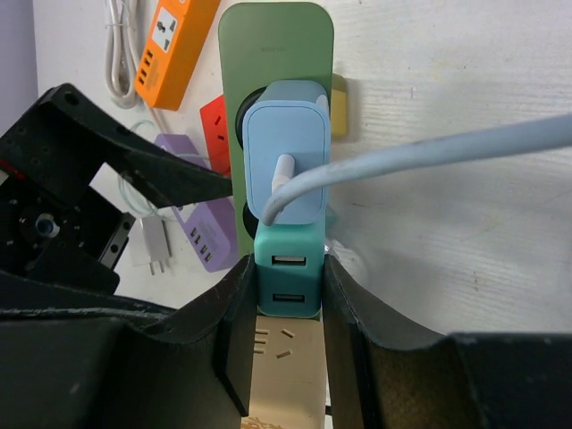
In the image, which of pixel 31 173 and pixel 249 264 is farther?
pixel 31 173

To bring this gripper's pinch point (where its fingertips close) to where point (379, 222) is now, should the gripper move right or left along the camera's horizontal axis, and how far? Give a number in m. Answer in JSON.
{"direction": "right", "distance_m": 0.066}

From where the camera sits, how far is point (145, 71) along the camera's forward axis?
0.377m

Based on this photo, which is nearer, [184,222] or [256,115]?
[256,115]

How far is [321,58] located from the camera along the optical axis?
136 mm

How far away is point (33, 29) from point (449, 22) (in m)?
0.773

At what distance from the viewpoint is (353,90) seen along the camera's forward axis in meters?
0.263

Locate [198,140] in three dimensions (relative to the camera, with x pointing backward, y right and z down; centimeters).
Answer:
(-38.2, -10.2, -8.6)

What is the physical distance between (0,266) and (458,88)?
0.919ft

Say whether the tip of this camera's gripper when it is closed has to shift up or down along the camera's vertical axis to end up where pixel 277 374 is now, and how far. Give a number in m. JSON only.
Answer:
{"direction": "down", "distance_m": 0.056}

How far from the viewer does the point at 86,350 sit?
0.033 m

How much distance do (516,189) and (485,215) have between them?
0.022 metres

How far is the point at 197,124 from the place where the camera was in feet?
1.245

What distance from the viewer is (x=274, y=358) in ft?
0.573

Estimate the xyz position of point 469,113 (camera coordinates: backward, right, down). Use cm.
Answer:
(-21.6, 10.9, -6.6)

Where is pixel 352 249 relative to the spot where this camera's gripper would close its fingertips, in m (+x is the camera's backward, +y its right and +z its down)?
(-0.130, 0.049, 0.006)

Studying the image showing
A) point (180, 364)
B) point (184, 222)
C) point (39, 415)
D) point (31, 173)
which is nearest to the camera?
point (39, 415)

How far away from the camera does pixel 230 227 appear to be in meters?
0.335

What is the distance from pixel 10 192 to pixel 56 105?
2.16 inches

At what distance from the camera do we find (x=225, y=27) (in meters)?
0.134

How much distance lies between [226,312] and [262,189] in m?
0.051

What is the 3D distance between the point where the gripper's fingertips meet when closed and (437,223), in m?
0.133

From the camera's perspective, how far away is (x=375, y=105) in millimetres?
253

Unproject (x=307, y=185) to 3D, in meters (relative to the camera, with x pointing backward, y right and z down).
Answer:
(-0.107, 0.004, -0.010)

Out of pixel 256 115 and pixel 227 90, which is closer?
pixel 256 115

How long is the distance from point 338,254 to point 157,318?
15.9 centimetres

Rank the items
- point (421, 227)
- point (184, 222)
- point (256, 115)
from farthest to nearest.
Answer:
point (184, 222) → point (421, 227) → point (256, 115)
